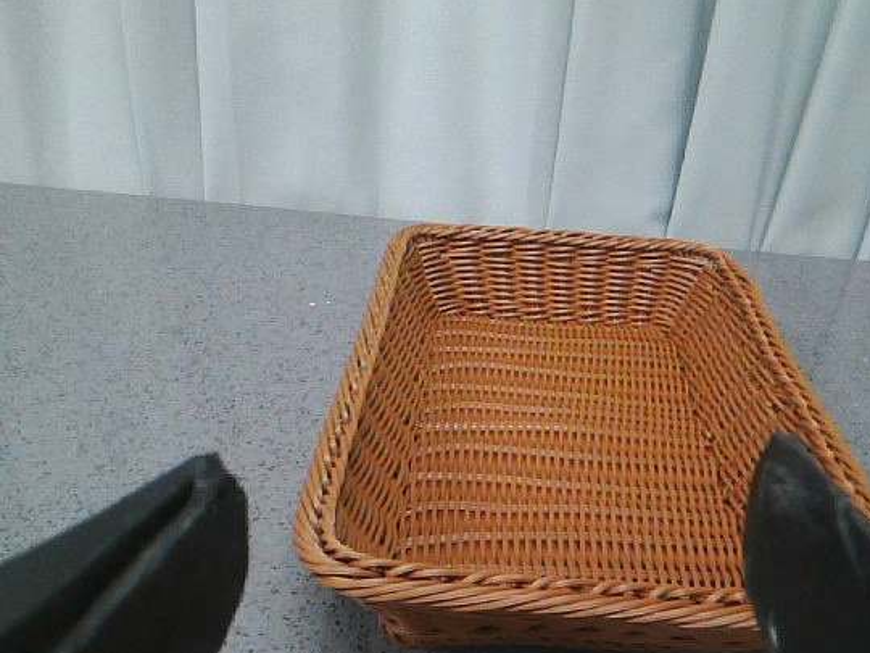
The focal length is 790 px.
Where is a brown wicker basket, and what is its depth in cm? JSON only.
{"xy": [559, 403], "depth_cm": 48.0}
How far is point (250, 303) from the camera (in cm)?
57.2
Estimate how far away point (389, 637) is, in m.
0.336
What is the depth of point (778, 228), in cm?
75.2
